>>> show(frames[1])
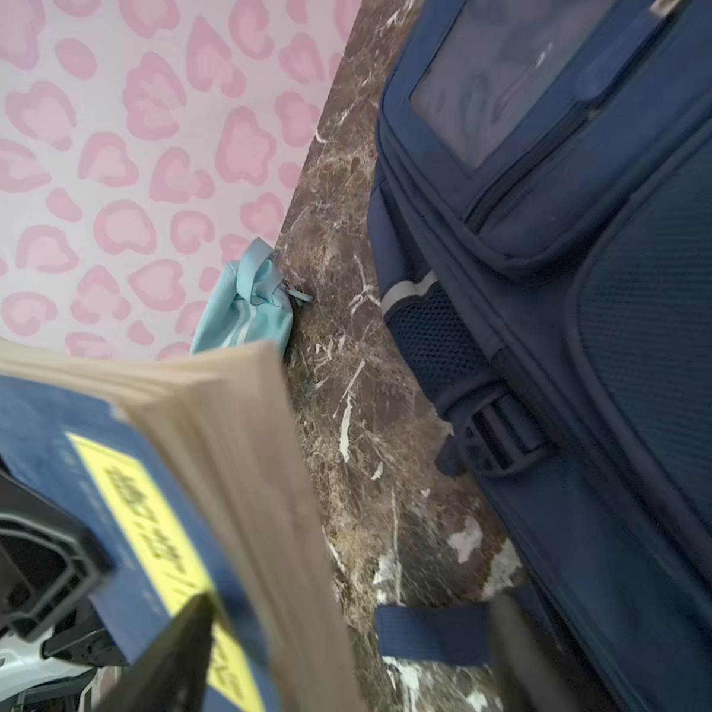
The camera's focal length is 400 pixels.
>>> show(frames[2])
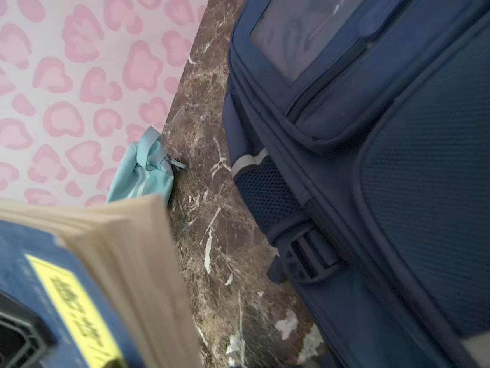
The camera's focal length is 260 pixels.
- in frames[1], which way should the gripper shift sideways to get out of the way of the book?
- Right.
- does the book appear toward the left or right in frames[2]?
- Left.
